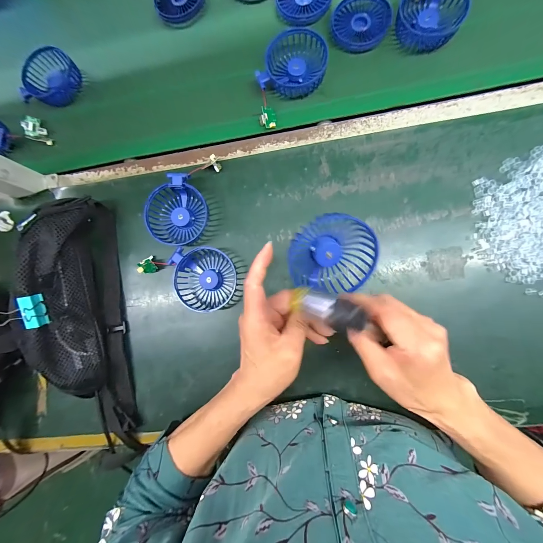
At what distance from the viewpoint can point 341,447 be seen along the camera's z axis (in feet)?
0.794

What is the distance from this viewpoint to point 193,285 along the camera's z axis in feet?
1.227

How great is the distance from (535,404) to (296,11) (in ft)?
2.142

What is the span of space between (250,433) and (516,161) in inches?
18.95

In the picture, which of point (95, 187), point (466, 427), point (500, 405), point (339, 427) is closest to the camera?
point (466, 427)

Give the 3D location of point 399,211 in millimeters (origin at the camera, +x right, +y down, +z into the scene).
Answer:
(178, -84, 342)

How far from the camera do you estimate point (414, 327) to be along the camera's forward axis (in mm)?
203

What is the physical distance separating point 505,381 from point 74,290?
1.929 feet

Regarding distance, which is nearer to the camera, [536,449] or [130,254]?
[536,449]

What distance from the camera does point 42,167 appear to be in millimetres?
410

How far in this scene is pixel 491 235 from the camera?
12.63 inches

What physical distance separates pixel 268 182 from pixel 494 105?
0.326 m

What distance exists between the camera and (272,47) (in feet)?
1.166

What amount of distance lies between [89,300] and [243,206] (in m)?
0.262

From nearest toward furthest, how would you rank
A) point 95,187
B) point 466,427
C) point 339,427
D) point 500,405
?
1. point 466,427
2. point 339,427
3. point 500,405
4. point 95,187

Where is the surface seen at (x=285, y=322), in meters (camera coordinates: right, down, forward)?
(0.014, 0.053, 0.259)

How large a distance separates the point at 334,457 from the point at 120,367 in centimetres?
31.9

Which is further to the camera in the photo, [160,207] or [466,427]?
[160,207]

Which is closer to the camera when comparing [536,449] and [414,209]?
[536,449]

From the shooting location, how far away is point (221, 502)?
0.719ft

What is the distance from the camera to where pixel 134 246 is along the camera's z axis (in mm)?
389

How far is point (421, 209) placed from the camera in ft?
1.116

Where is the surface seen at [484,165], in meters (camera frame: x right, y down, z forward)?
(0.287, -0.143, 0.332)
